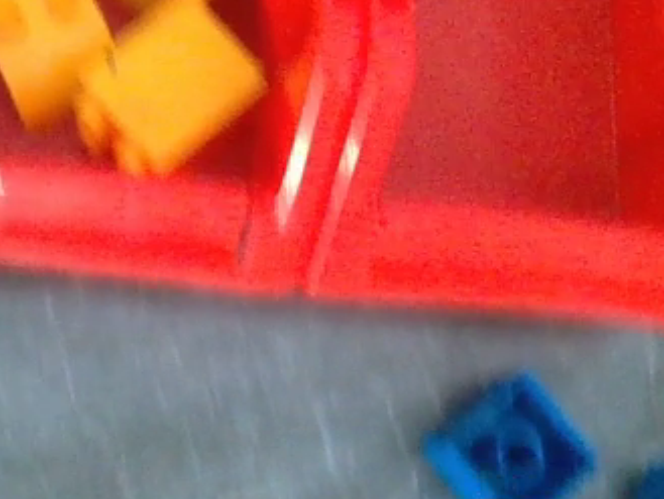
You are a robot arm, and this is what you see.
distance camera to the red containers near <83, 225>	183 millimetres
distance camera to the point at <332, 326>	235 millimetres
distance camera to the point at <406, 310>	243 millimetres
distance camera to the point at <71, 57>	207 millimetres
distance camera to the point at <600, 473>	249 millimetres
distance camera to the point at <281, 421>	225 millimetres
